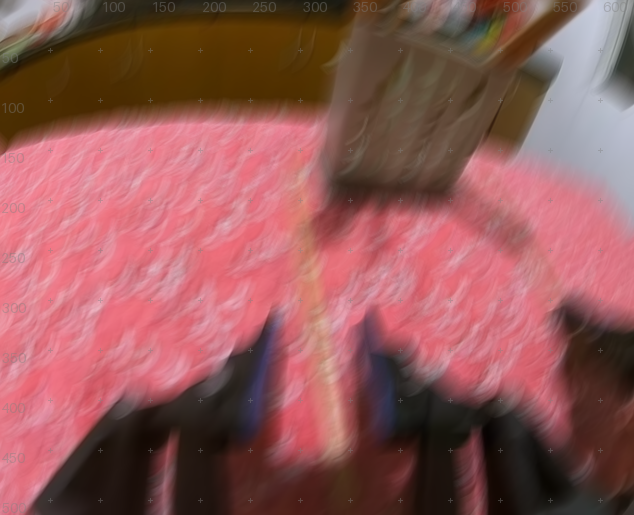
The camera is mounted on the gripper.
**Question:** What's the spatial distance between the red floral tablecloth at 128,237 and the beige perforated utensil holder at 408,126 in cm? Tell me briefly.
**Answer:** Approximately 21.5 centimeters.

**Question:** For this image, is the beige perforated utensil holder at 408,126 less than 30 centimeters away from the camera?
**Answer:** Yes

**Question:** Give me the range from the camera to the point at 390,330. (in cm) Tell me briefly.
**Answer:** The depth is 16.4 centimeters.

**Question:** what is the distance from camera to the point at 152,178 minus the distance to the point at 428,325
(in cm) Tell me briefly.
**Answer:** It's 5.1 centimeters deeper.

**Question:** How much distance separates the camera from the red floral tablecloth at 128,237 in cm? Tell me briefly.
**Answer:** The red floral tablecloth at 128,237 sits about 17.7 centimeters away.

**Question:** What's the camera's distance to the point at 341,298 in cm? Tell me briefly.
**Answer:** The point at 341,298 sits about 17.4 centimeters away.

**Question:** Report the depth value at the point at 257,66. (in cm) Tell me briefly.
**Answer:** It's 104.9 centimeters away.

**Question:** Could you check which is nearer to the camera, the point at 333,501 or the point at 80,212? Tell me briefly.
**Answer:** The point at 333,501 is the nearer one.

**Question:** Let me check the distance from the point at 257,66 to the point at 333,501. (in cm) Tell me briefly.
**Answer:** They're about 135.0 centimeters apart.

